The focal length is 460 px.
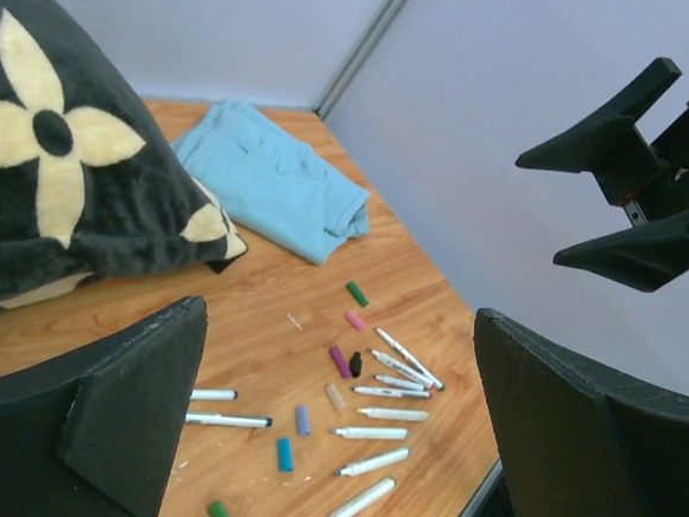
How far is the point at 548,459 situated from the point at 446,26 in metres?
0.88

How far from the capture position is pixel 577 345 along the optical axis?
31.58 inches

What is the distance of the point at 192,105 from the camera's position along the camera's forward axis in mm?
738

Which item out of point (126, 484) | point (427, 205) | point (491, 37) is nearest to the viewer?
point (126, 484)

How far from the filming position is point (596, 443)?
0.08 metres

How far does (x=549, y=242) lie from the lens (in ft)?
2.61

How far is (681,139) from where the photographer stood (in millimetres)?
334

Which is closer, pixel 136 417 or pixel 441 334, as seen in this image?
pixel 136 417

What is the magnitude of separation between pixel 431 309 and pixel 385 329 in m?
0.13

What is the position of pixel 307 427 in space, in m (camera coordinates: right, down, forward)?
(-0.039, 0.178, 0.484)

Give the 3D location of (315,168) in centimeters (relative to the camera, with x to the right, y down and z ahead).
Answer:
(-4.8, -14.8, 75.6)

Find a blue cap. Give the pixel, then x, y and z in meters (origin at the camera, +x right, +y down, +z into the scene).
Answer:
(283, 453), at (-0.060, 0.192, 0.453)

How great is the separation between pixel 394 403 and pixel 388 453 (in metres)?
0.08

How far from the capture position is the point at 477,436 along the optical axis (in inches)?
25.23

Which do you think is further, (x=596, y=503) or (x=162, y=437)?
(x=162, y=437)

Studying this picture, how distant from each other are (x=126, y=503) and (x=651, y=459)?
0.10 m

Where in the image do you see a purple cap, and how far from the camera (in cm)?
(341, 362), 57.2 cm

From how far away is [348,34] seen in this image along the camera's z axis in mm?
891

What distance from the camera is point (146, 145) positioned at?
41.1cm
